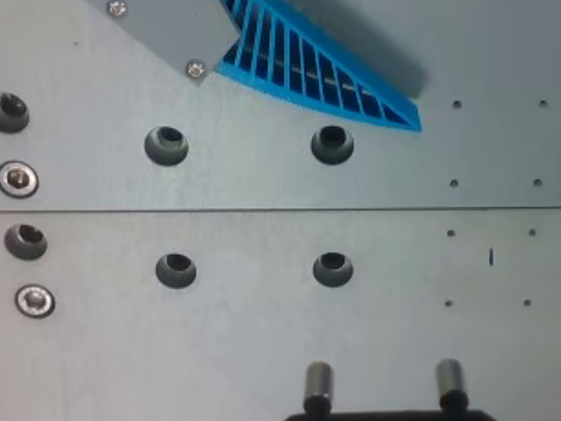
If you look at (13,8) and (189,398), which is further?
(189,398)

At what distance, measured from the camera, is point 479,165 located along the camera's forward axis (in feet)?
1.551

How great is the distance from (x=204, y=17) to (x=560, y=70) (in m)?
0.149

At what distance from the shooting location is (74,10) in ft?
1.484

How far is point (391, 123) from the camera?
0.433 metres

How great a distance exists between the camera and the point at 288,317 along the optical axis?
51.2cm

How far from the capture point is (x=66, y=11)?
0.453 metres

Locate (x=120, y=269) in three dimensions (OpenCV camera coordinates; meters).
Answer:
(-0.072, 0.027, 0.506)

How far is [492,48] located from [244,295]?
0.521 feet

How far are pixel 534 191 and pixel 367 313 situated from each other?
0.096 metres

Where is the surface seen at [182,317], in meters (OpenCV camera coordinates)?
(-0.045, 0.049, 0.516)

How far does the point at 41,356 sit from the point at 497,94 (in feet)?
0.800

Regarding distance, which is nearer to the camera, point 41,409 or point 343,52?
point 343,52

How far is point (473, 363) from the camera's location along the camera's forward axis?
51.8cm

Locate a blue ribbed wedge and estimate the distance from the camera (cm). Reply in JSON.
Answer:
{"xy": [253, 19], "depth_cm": 43.0}

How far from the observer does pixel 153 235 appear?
1.630 feet

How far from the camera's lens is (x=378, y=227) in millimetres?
489

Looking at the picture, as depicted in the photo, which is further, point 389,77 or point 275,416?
point 275,416
